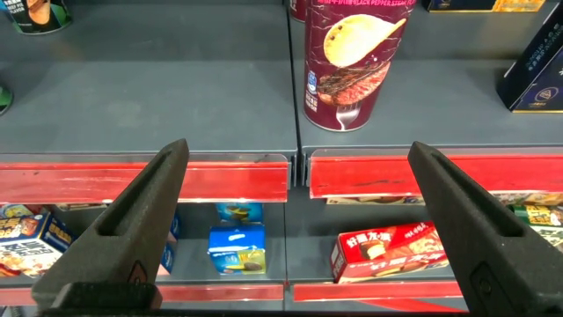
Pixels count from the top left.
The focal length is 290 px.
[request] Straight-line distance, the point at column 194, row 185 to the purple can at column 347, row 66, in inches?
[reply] 6.2
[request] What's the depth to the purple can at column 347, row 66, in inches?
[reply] 8.1
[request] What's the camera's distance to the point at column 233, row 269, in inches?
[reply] 20.0
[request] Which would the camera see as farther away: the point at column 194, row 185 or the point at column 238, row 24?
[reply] point at column 238, row 24
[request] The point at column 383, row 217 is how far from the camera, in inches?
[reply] 24.1
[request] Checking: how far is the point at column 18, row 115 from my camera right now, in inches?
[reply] 10.9
